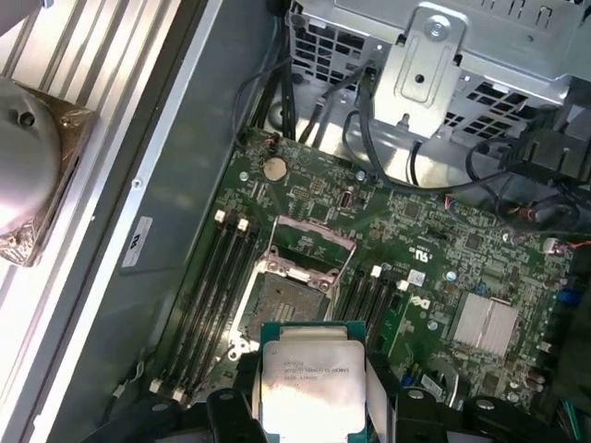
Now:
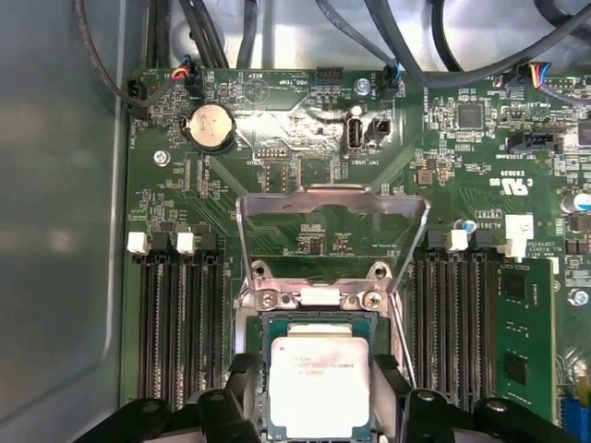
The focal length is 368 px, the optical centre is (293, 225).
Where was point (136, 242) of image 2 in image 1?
[220, 215]
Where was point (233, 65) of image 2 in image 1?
[297, 139]
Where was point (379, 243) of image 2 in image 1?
[338, 259]
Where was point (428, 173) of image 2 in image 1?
[378, 233]
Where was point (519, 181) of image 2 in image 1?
[425, 254]
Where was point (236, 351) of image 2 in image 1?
[247, 287]
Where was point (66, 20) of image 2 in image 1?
[229, 108]
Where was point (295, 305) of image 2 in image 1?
[284, 275]
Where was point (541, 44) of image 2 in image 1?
[458, 187]
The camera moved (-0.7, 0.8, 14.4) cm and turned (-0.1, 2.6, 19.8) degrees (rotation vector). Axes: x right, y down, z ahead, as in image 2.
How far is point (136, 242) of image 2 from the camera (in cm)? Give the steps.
Match in image 1: (220, 215)
Lens distortion: small
Without the rotation = (220, 215) rotated by (0.1, -2.6, -19.8) degrees = (204, 243)
Shift in x = 204 - 136 = 68 px
Pixels from centre = 204 - 293 = -89 px
Depth = (focal length * move right - pixels from centre * move ahead) / shift = (368 * (-0.7) - (-89) * 14.4) / 68 = (-257.6 - (-1281.6)) / 68 = 1024 / 68 = 15.1 cm
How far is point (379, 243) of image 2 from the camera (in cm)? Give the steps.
Match in image 1: (338, 259)
Lens distortion: small
Without the rotation = (338, 259) rotated by (0.1, -2.6, -19.8) degrees = (330, 244)
Shift in x = 330 - 379 = -49 px
Pixels from centre = 330 - 293 = 37 px
Depth = (focal length * move right - pixels from centre * move ahead) / shift = (368 * (-0.7) - 37 * 14.4) / (-49) = (-257.6 - 532.8) / (-49) = -790.4 / (-49) = 16.1 cm
